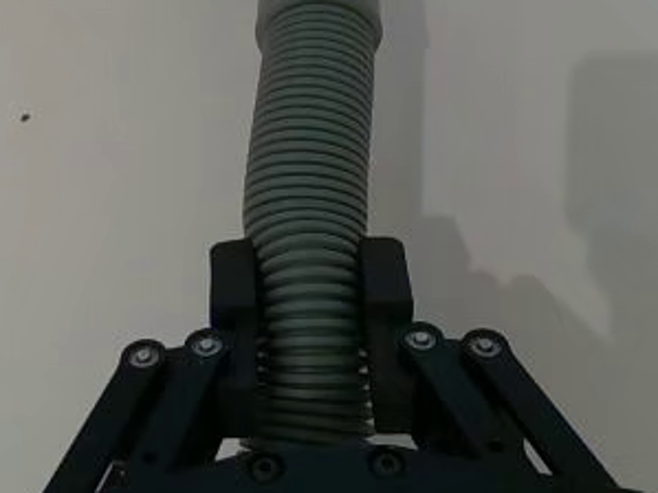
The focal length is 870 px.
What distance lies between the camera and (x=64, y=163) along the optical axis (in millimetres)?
221

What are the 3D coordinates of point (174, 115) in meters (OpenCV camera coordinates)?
(-0.041, -0.035, 0.226)

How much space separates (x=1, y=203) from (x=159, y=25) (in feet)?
0.219

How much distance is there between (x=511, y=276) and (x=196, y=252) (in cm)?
7.3

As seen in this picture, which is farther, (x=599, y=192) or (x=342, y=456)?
(x=599, y=192)

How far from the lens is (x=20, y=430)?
0.650ft

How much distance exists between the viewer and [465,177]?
0.213 m

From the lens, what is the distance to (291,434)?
15.9cm

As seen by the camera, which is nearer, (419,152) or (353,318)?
(353,318)

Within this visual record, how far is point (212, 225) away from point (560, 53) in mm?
100

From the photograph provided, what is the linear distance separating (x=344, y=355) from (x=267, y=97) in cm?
5.4

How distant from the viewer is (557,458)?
0.135 metres

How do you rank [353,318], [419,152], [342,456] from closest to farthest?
1. [342,456]
2. [353,318]
3. [419,152]

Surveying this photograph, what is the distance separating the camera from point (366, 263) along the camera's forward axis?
0.165 metres

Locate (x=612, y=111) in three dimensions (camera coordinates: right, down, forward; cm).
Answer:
(7.0, -3.4, 21.5)

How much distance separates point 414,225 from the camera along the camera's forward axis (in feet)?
0.689

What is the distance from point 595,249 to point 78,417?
0.123 m

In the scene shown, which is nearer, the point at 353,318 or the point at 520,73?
the point at 353,318

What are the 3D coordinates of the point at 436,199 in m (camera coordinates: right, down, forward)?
(0.026, -0.012, 0.212)

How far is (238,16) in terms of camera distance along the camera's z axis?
0.237m

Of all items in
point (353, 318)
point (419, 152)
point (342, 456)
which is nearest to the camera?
point (342, 456)

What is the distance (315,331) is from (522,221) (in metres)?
0.068

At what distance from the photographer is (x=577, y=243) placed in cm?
20.3
